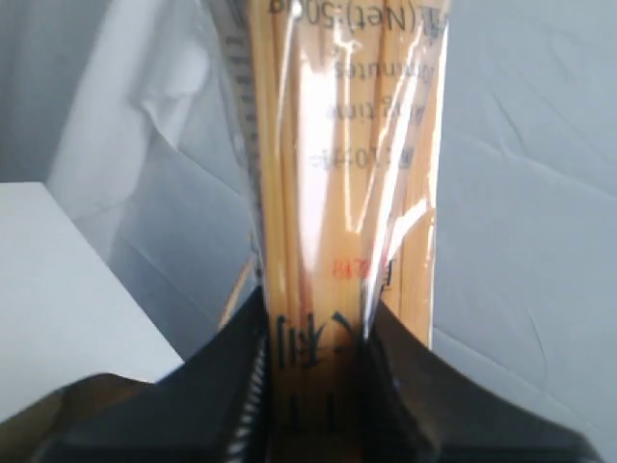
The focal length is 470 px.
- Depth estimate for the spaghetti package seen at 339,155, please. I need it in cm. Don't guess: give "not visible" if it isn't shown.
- approx. 10.3 centimeters
